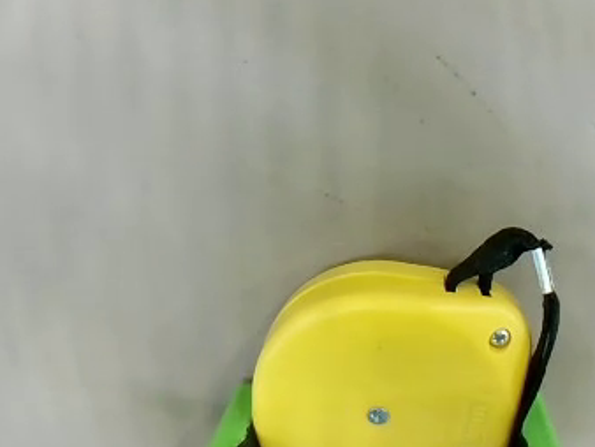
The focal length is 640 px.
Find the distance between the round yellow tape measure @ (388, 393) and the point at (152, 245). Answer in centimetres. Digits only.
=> 6.4
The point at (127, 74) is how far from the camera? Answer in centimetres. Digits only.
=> 13.3
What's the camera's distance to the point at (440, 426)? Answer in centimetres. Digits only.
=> 11.8
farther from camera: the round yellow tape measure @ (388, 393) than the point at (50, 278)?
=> no
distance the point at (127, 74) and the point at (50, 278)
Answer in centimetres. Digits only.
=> 5.4
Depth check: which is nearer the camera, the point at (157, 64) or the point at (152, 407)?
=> point at (157, 64)
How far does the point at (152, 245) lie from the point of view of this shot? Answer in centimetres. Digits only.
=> 14.5
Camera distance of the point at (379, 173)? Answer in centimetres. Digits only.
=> 13.6
